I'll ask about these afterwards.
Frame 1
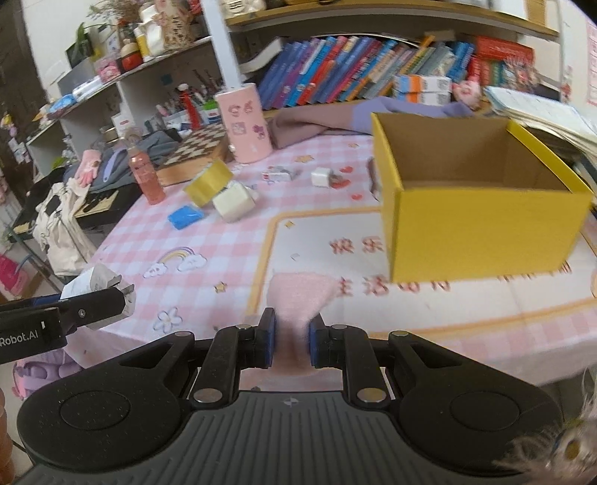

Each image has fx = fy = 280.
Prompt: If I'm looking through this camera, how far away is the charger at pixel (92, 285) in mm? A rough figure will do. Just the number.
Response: 146

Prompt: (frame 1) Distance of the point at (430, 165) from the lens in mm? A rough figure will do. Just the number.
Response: 380

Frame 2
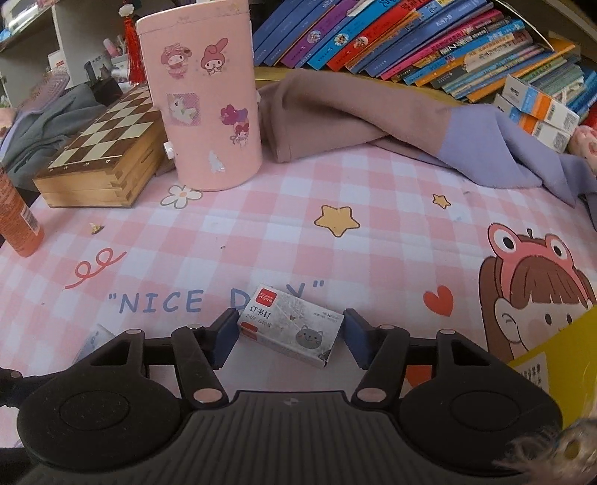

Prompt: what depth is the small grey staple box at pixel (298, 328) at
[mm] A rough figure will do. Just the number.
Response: 145

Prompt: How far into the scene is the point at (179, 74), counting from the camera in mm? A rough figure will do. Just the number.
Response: 154

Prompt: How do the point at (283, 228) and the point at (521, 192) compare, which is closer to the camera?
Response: point at (283, 228)

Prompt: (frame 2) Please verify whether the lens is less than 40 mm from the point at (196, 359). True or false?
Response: False.

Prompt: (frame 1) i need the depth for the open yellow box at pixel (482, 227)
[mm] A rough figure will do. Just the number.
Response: 206

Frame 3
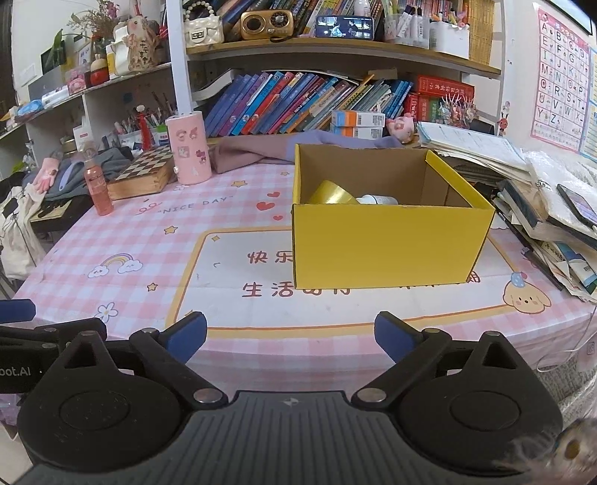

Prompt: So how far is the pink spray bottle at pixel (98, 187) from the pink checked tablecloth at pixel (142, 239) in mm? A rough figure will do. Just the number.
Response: 197

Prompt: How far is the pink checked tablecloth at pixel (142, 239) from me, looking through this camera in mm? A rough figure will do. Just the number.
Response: 438

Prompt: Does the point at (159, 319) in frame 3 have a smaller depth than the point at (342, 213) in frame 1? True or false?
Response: True.

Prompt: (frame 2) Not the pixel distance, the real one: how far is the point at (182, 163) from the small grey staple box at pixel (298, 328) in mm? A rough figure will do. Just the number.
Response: 168

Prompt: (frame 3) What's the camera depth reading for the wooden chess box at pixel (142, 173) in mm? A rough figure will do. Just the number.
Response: 567

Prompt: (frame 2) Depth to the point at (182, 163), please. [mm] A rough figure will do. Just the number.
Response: 219

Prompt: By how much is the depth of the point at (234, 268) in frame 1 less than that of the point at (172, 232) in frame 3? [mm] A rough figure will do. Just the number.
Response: 105

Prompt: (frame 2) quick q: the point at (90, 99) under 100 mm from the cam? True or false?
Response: False.

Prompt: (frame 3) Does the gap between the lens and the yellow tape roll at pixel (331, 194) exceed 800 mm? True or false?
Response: False.

